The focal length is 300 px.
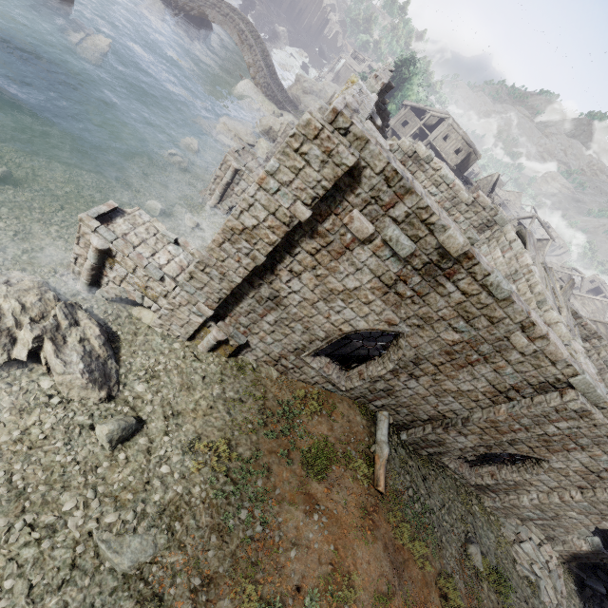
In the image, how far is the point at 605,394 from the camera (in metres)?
8.22

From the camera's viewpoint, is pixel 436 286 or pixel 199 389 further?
pixel 199 389

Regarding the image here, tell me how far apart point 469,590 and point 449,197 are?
15346 millimetres

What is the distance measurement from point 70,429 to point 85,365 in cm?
163

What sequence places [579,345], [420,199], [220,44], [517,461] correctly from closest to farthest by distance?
[420,199]
[579,345]
[517,461]
[220,44]

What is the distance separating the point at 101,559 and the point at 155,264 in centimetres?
754

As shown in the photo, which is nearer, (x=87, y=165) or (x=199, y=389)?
(x=199, y=389)

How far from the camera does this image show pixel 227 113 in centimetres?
2766

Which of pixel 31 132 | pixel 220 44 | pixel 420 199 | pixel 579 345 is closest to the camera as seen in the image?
pixel 420 199

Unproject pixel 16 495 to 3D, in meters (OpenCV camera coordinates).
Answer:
(-6.26, 4.17, 6.62)

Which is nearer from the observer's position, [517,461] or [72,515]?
[72,515]

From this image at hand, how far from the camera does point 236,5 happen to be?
185 ft

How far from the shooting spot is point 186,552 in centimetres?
693

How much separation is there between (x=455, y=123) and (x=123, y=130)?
126 ft

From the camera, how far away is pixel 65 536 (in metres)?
6.48

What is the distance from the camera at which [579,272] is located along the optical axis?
182ft

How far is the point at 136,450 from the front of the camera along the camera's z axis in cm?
800

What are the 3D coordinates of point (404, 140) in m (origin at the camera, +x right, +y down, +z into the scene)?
(4.60, -7.52, 13.95)

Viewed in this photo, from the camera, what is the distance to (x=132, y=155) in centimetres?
1772

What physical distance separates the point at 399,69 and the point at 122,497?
201 ft

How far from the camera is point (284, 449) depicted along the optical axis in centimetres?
916

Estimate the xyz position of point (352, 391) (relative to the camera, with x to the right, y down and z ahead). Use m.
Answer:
(1.73, 3.10, 10.73)

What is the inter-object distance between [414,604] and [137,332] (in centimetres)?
1109
